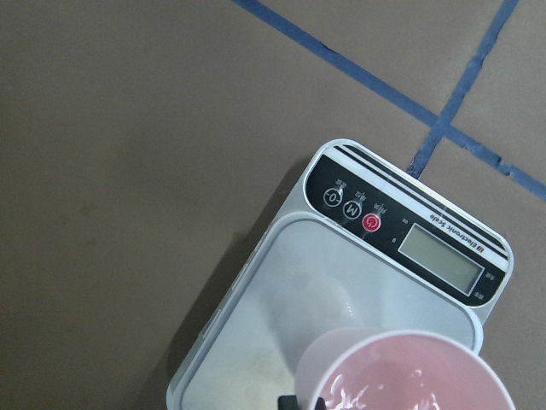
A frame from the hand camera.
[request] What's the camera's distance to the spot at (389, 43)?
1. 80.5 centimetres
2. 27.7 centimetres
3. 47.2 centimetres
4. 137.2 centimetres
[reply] 2
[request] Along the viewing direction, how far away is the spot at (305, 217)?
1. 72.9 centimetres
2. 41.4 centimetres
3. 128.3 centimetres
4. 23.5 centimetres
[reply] 4
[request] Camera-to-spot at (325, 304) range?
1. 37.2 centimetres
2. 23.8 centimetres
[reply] 2
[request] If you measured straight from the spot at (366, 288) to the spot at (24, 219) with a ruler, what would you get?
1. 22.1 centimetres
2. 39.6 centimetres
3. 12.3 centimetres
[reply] 1
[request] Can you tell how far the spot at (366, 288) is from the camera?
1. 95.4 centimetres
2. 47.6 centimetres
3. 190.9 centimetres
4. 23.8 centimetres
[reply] 4
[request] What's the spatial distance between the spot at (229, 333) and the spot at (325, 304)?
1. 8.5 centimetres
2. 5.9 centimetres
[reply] 2
